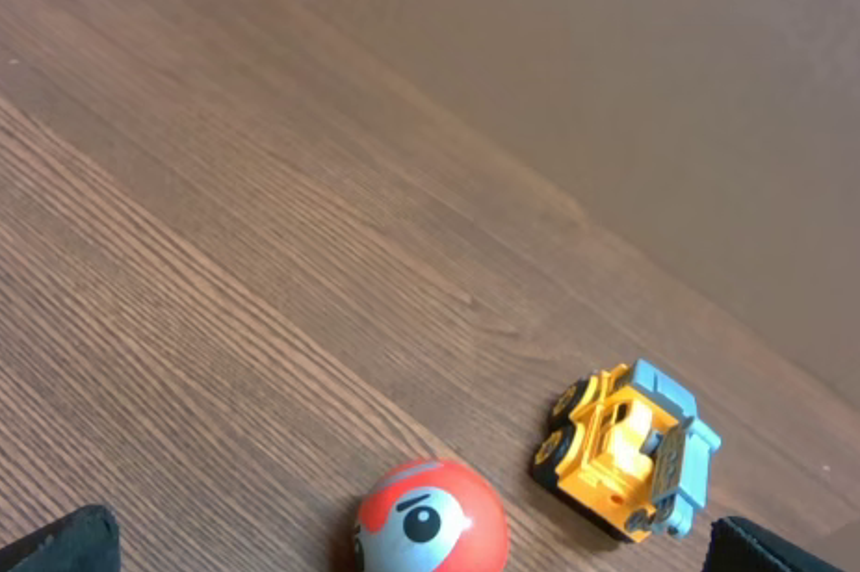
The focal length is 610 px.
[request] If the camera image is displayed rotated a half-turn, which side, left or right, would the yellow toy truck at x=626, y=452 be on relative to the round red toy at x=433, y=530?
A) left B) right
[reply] A)
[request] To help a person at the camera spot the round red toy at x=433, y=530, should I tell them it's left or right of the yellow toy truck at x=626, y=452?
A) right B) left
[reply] B)
